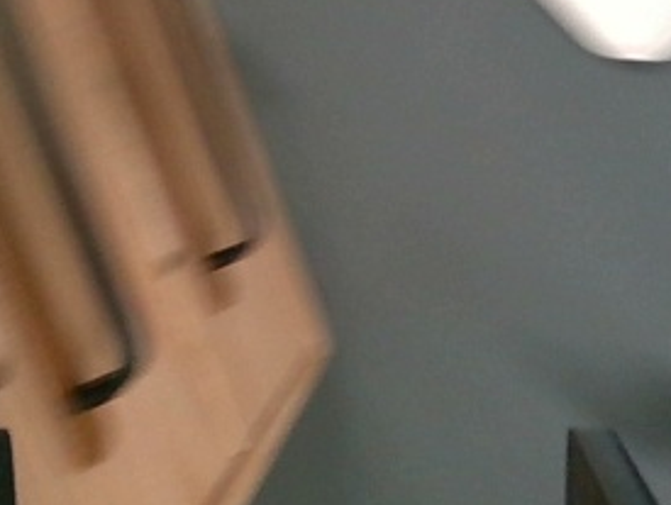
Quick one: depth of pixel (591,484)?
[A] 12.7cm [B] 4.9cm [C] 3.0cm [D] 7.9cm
A
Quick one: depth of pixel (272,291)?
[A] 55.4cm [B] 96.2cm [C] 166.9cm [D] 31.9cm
A
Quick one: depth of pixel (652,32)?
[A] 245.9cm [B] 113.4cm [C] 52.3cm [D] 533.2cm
C
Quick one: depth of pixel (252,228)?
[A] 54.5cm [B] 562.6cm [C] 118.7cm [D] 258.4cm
A
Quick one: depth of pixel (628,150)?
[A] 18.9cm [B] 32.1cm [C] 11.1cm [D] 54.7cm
D
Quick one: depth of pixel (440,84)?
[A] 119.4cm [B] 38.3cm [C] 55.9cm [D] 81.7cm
C
